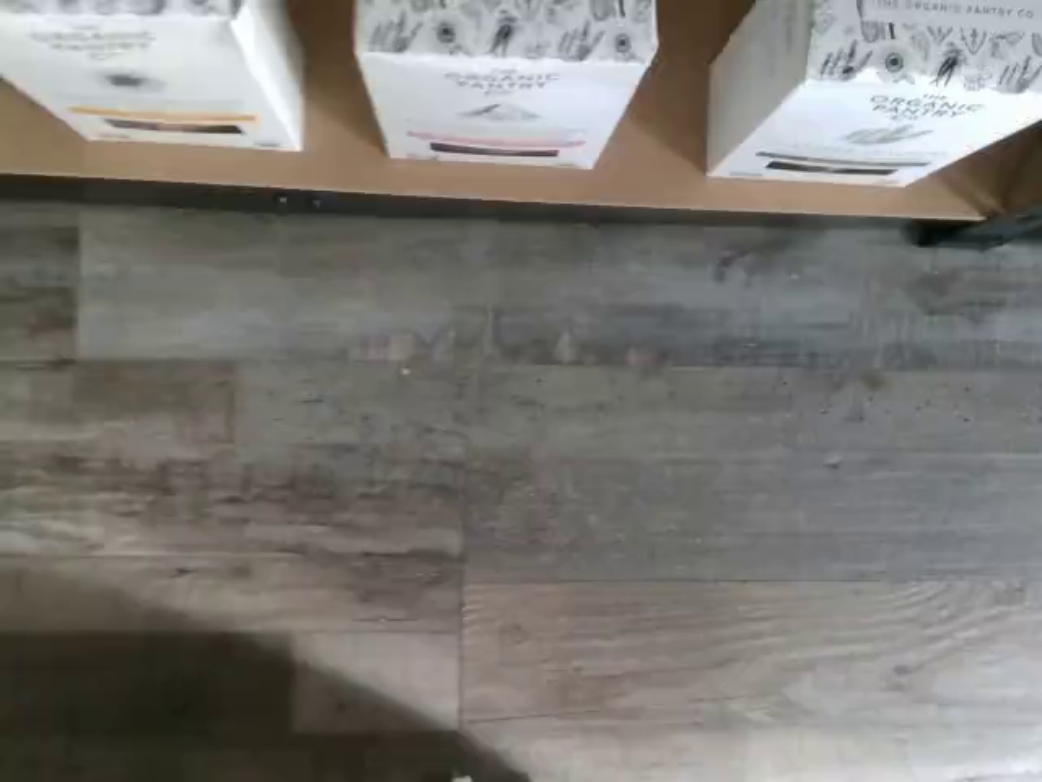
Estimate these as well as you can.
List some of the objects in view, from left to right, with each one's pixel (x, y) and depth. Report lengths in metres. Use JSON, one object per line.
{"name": "white cardboard box", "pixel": [196, 72], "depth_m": 0.440}
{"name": "white cardboard box", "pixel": [516, 82], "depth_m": 0.422}
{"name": "brown wooden shelf", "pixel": [655, 158], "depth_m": 0.586}
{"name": "white cardboard box", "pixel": [852, 92], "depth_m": 0.420}

